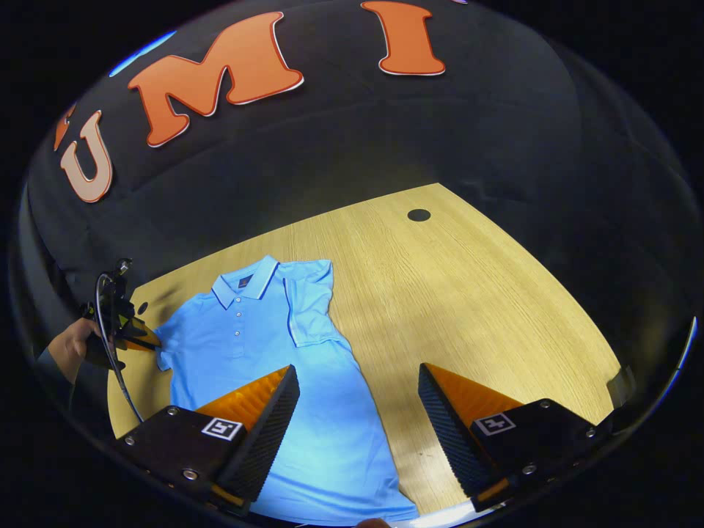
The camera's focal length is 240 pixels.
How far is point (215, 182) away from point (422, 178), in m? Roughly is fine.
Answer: Around 0.51 m.
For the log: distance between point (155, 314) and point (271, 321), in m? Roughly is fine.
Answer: My estimate is 0.41 m.
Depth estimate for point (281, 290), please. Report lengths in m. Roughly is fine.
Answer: Somewhere near 0.42 m.
